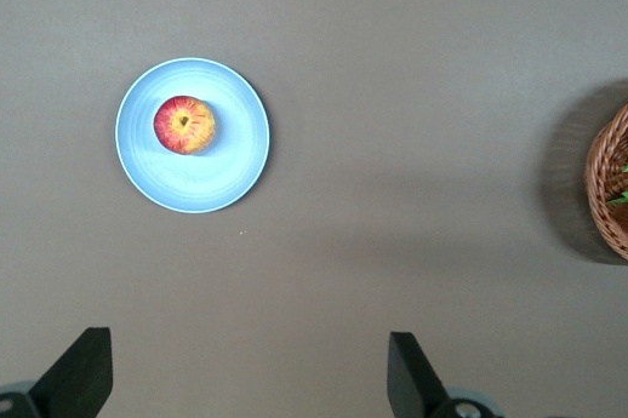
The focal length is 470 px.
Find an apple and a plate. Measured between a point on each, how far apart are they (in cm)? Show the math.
Apple: at (183, 122), depth: about 56.0 cm
Plate: at (205, 182), depth: about 62.2 cm
Difference across the image: about 7.3 cm
Depth difference = 62.2 - 56.0 = 6.2 cm
Distance = sqrt(difference across the image^2 + depth difference^2) = sqrt(7.3^2 + 6.2^2) = 9.6 cm
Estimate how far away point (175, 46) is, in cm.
61.1
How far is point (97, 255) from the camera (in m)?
0.654
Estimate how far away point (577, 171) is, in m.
0.613
